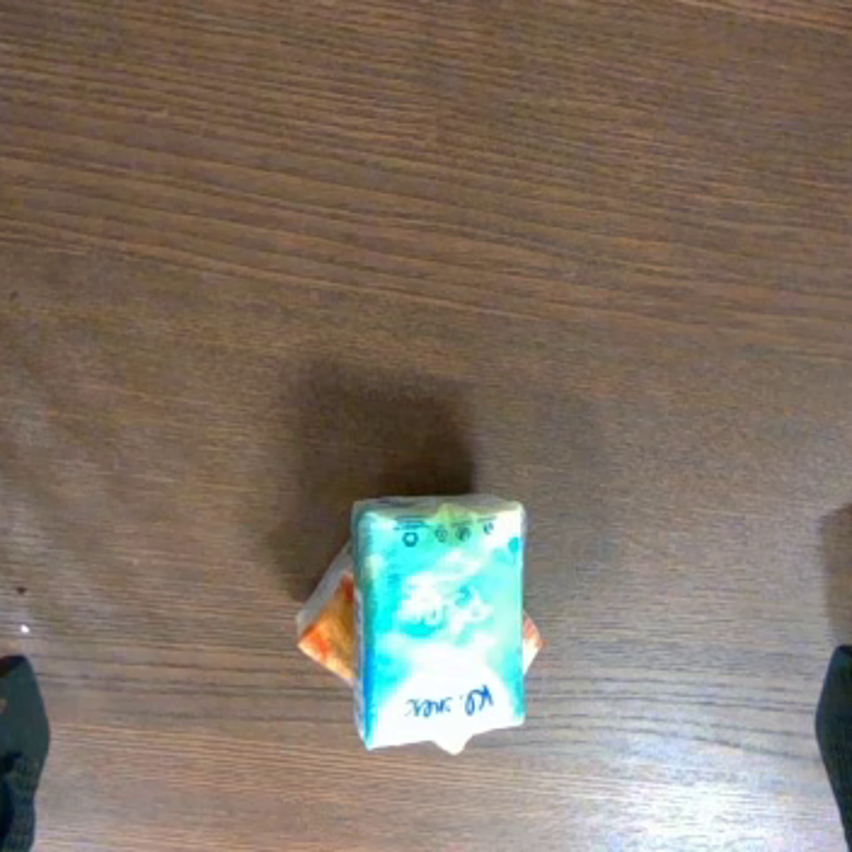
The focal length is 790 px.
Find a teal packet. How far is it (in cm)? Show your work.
Location: (439, 545)
Edge pixels: (438, 497), (438, 741)
Span in pixels = 741 − 497 = 244 px
True span ≈ 7.7 cm
Distance from the camera = focal length × true span / span in pixels = 790 × 7.7 / 244 = 24.9 cm
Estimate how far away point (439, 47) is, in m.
0.249
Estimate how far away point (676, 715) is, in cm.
31.1
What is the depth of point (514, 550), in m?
0.245
